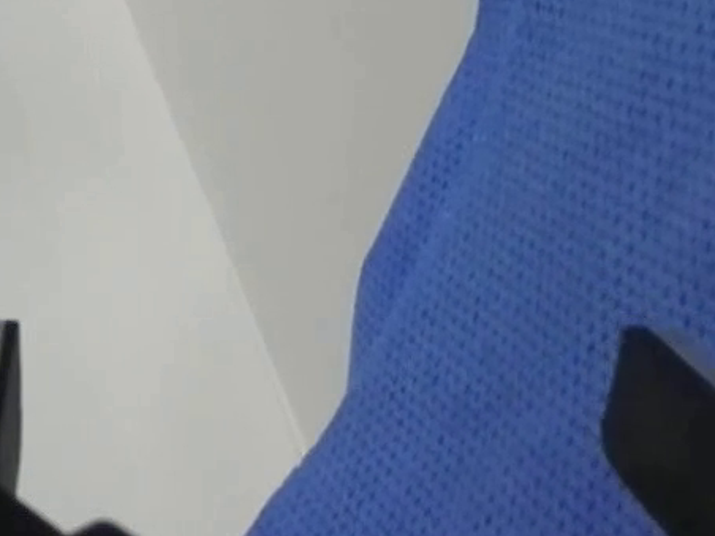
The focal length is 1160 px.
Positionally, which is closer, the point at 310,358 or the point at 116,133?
the point at 310,358

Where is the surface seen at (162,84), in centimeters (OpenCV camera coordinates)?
(-12.0, -11.5, 70.9)

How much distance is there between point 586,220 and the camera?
0.251m

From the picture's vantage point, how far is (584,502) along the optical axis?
0.765 feet

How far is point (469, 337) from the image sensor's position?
27.7cm

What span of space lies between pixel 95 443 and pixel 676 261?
1.321 feet

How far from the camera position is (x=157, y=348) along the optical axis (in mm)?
607

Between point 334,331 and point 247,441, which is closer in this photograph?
point 334,331

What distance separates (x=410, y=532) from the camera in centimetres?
27.2

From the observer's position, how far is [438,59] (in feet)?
1.226

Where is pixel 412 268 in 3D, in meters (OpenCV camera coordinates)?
(0.013, 0.000, 0.308)

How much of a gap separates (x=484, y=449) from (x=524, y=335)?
2.6 centimetres

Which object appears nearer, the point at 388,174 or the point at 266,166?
the point at 388,174

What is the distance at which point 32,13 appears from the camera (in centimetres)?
74.7

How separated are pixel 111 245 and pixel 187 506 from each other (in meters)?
0.164

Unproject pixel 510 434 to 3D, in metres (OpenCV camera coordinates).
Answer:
(0.031, 0.035, 0.258)

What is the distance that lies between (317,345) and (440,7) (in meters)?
0.212

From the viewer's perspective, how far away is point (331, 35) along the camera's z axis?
17.49 inches

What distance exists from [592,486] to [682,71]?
80 millimetres

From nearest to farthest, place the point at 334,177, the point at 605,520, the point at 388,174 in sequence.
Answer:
the point at 605,520 < the point at 388,174 < the point at 334,177

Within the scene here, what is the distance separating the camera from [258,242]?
0.593 metres

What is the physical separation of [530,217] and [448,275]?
2.9cm

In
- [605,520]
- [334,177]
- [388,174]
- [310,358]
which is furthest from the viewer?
[310,358]
